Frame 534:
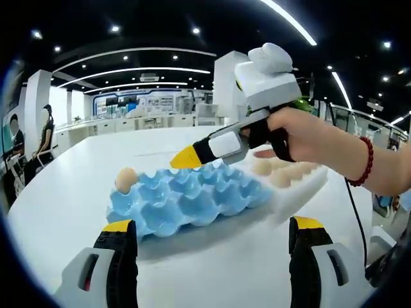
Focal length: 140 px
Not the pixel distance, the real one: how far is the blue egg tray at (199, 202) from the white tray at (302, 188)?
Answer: 0.2 m
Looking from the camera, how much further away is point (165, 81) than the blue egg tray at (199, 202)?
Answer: 5.3 m
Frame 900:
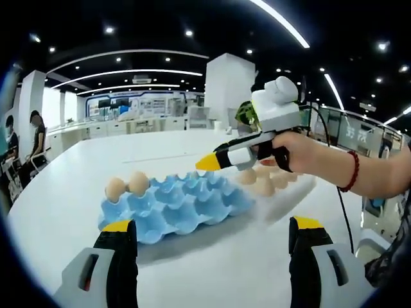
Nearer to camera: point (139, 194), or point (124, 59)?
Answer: point (139, 194)
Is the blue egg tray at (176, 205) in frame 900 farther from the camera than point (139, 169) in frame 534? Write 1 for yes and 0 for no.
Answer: 0
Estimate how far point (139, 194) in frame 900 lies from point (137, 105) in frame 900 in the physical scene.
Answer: 6.7 m
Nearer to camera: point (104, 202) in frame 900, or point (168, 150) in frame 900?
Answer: point (104, 202) in frame 900
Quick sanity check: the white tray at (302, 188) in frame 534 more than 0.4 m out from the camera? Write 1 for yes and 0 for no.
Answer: 0
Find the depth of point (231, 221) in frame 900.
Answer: 0.2 m
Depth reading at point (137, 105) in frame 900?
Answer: 5.4 m
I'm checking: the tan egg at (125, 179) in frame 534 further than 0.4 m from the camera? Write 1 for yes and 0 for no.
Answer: 0
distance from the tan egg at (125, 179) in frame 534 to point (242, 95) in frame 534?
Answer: 3.6 m
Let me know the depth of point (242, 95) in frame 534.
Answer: 3.2 m
